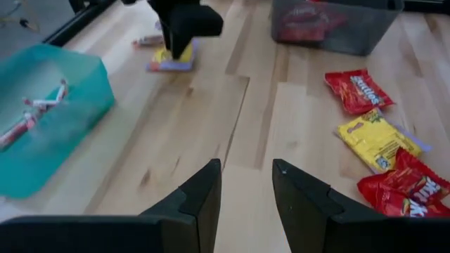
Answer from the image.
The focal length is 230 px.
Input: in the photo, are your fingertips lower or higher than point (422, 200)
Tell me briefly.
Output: In the photo, the fingertips appear higher than point (422, 200).
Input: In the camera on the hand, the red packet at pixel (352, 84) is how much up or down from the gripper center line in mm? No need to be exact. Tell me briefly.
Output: Move 2 millimetres up.
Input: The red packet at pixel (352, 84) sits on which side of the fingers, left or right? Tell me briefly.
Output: From what I can see, right.
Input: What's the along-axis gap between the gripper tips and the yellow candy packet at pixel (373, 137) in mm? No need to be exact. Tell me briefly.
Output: Around 155 millimetres to go.
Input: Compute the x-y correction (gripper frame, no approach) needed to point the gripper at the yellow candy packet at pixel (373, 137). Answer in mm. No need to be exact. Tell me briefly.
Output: Go 164 millimetres right and 47 millimetres down.
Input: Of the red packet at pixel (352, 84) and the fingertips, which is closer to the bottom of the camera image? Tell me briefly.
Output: The fingertips are nearer the bottom of the camera image than the red packet at pixel (352, 84).
